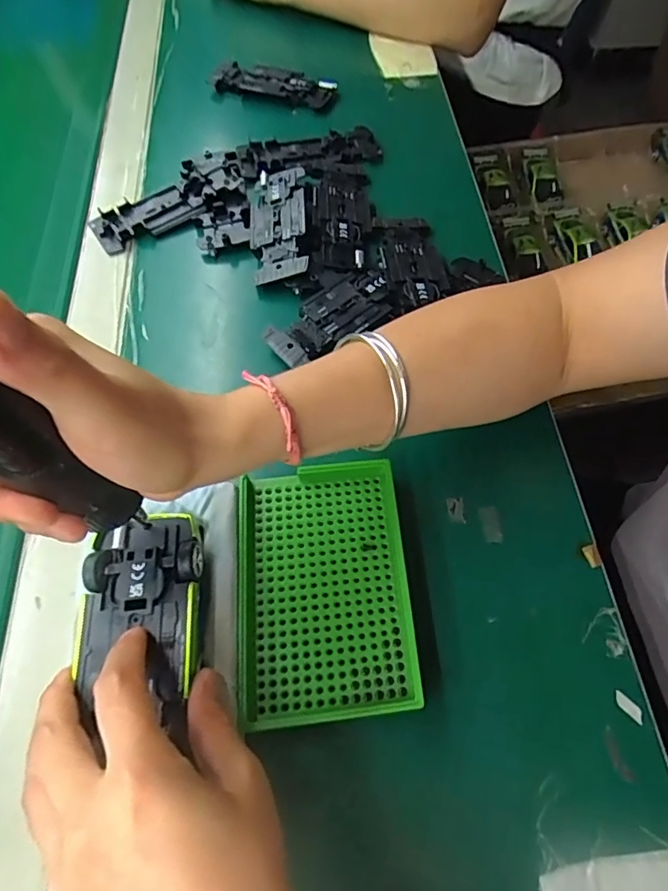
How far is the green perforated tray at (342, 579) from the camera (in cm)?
29.5
